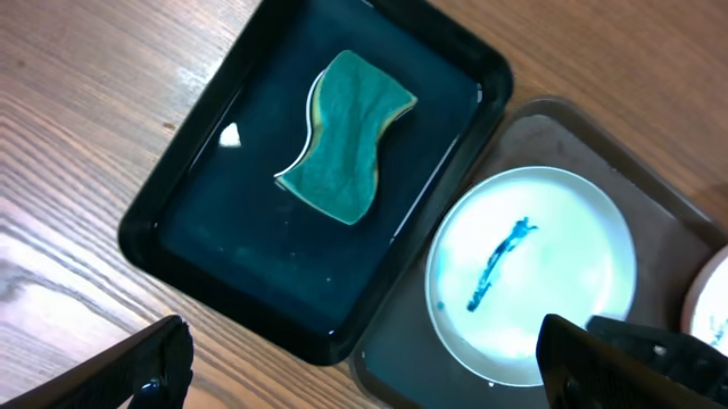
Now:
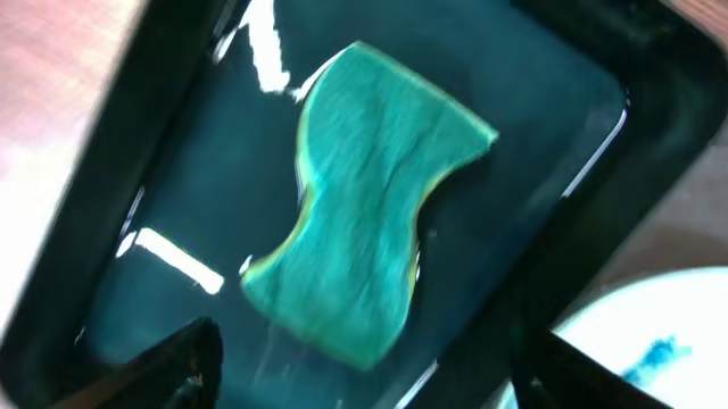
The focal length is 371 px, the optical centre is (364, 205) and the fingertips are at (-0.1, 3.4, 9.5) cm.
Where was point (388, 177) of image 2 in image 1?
[362, 117]
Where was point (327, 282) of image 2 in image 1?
[329, 174]
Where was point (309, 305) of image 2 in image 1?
[318, 187]
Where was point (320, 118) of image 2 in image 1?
[329, 82]
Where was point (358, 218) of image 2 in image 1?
[347, 138]
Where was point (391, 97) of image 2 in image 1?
[364, 75]
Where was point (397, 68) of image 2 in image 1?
[366, 63]
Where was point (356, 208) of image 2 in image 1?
[347, 131]
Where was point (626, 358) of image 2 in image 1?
[502, 233]
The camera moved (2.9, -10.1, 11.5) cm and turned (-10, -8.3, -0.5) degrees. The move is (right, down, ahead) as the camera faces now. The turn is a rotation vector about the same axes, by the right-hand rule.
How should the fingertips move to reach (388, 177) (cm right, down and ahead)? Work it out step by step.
Match in image 1: (362, 117)
Lens distortion: small
With the camera's turn undone = (362, 117) rotated by (10, 8.3, 0.5) degrees = (419, 44)
Shift in y = 44 - 177 = -133 px
Pixels from centre = 44 - 205 = -161 px
Depth = (focal length * move down - pixels from centre * move ahead) / shift = (371 * (-10.1) - (-161) * 11.5) / (-133) = (-3747.1 - (-1851.5)) / (-133) = -1895.6 / (-133) = 14.3 cm
Right of the camera = (x - centre x) * depth / focal length = (388 - 364) * 14.3 / 371 = 0.9 cm
Down from the camera = (y - centre y) * depth / focal length = (177 - 205) * 14.3 / 371 = -1.1 cm
Offset = (right, down, depth) - fingertips = (0.9, -1.1, 14.3) - (-0.1, 3.4, 9.5) = (1.0, -4.5, 4.8) cm
Would the fingertips close on that exact spot? no
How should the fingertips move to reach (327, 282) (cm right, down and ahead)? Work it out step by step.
Match in image 1: (329, 174)
Lens distortion: small
With the camera's turn undone = (329, 174) rotated by (10, 8.3, 0.5) degrees = (383, 107)
Shift in y = 107 - 282 = -175 px
Pixels from centre = 107 - 205 = -98 px
Depth = (focal length * move down - pixels from centre * move ahead) / shift = (371 * (-10.1) - (-98) * 11.5) / (-175) = (-3747.1 - (-1127)) / (-175) = -2620.1 / (-175) = 15.0 cm
Right of the camera = (x - centre x) * depth / focal length = (327 - 364) * 15.0 / 371 = -1.5 cm
Down from the camera = (y - centre y) * depth / focal length = (282 - 205) * 15.0 / 371 = 3.1 cm
Offset = (right, down, depth) - fingertips = (-1.5, 3.1, 15.0) - (-0.1, 3.4, 9.5) = (-1.4, -0.3, 5.5) cm
Would the fingertips close on that exact spot? no
